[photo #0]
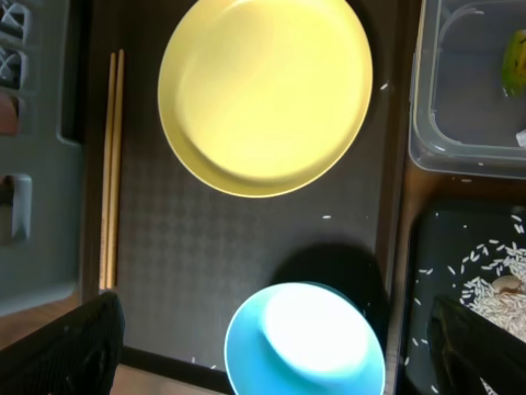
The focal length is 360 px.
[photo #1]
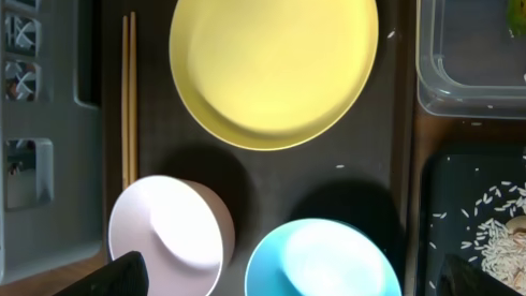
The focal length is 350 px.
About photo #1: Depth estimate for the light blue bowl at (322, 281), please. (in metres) 0.291 metres
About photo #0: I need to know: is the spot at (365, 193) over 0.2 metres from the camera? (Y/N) Y
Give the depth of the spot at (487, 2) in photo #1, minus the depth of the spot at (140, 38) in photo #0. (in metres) -0.105 metres
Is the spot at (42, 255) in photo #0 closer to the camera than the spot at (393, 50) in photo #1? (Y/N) N
